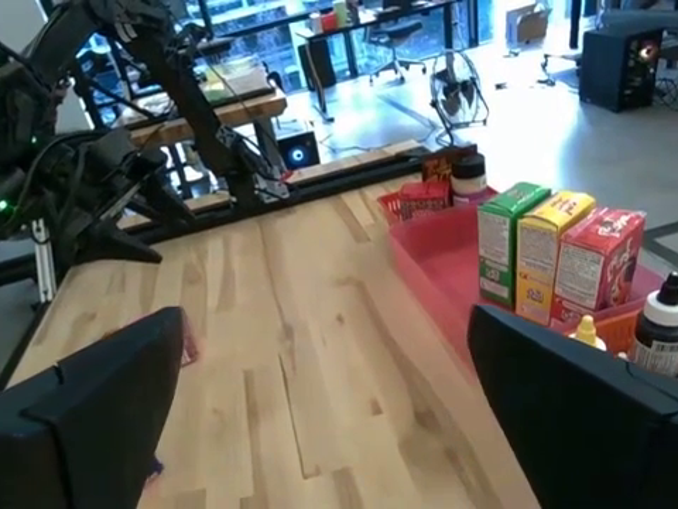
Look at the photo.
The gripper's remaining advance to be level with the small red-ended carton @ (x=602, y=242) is 272 mm.
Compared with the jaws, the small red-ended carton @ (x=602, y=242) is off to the right.
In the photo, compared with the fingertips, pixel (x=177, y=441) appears lower.
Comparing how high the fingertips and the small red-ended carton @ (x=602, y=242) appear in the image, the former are lower.
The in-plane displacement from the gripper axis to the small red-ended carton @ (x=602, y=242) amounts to 253 mm right and 74 mm down.
